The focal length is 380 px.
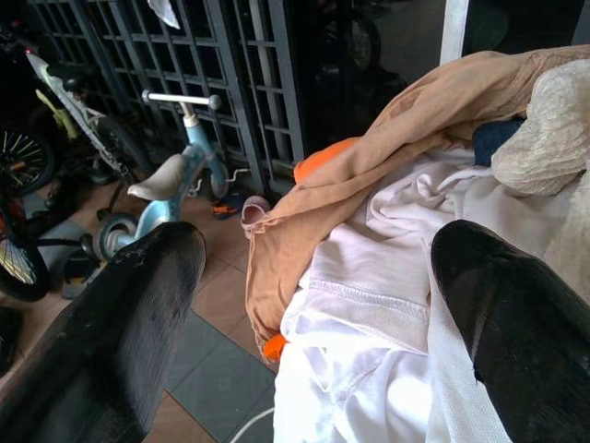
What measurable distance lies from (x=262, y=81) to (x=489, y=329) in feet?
3.907

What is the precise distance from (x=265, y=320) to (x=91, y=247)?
1.156m

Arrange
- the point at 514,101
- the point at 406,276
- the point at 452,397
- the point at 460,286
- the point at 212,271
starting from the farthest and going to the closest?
the point at 212,271 → the point at 514,101 → the point at 406,276 → the point at 452,397 → the point at 460,286

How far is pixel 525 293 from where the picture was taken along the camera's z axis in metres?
0.068

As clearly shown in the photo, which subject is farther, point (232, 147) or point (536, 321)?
point (232, 147)

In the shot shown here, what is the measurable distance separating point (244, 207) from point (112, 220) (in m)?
0.435

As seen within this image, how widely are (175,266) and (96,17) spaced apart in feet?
5.868

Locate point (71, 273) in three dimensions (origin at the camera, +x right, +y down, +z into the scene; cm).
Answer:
(-77.5, 17.8, 125.0)

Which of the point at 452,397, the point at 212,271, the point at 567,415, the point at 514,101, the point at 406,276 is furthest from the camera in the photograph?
the point at 212,271

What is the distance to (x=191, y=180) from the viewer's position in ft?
4.123

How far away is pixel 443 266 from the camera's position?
0.099 m

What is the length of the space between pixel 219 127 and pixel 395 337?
50.36 inches

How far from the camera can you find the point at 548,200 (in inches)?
6.86

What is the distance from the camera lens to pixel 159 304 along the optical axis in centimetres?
7.3

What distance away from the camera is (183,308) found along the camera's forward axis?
0.091 metres

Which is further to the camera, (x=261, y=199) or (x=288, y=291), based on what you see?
(x=261, y=199)

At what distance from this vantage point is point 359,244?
0.764 feet

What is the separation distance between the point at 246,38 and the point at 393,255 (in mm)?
1071

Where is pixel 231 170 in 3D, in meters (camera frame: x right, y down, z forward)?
(-0.265, -0.193, 1.432)

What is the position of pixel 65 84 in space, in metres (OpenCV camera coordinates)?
(-0.798, -0.461, 1.257)

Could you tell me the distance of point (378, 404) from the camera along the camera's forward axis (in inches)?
7.30

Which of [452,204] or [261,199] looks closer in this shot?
[452,204]

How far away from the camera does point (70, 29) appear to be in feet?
5.186
